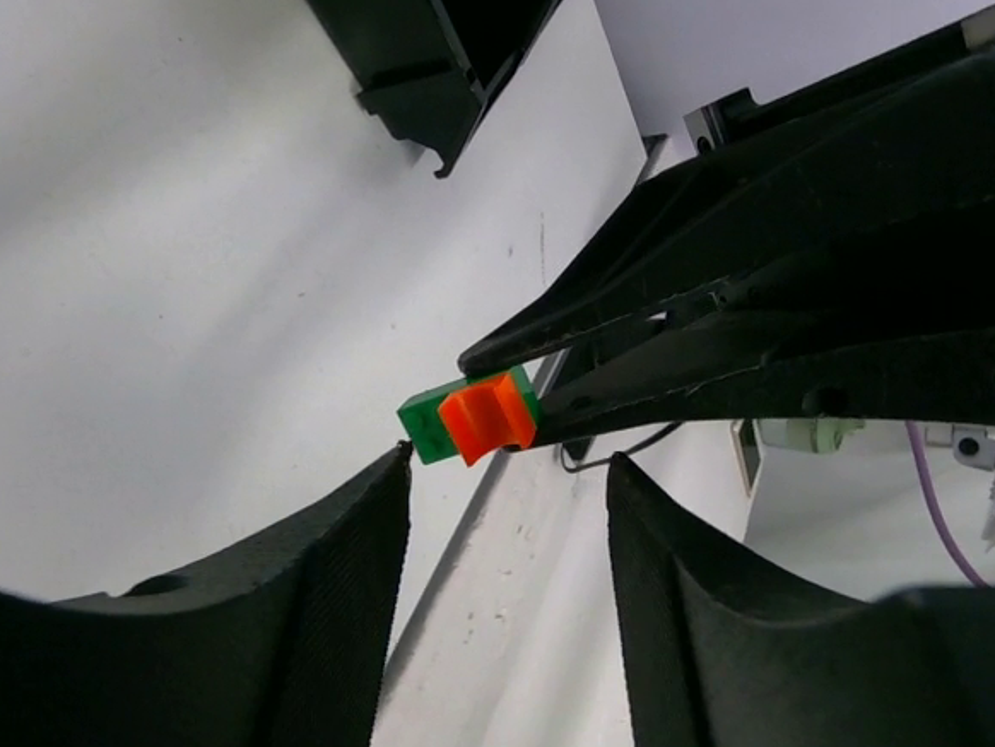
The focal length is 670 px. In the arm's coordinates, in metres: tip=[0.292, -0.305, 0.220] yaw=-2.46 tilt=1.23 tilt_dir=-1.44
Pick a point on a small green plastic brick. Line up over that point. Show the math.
Small green plastic brick: at (419, 414)
Spot straight below the gripper: (432, 454)
Error right in the picture ≈ -0.002 m
Error up in the picture ≈ 0.009 m
Picture right, in the arm's axes = (cos(yaw), sin(yaw)) = (cos(-2.46), sin(-2.46)) = (-0.777, -0.630)
Picture up, in the arm's axes = (-sin(yaw), cos(yaw)) = (0.630, -0.777)
Move = error right · picture right + error up · picture up = -0.002 · (-0.777, -0.630) + 0.009 · (0.630, -0.777) = (0.007, -0.006) m
Target = tip + move = (0.292, -0.305) + (0.007, -0.006) = (0.299, -0.311) m
Distance to move = √(0.007² + (-0.006)²) = 0.009 m
Lined up already (within 0.02 m)? 0.009 < 0.02, so yes
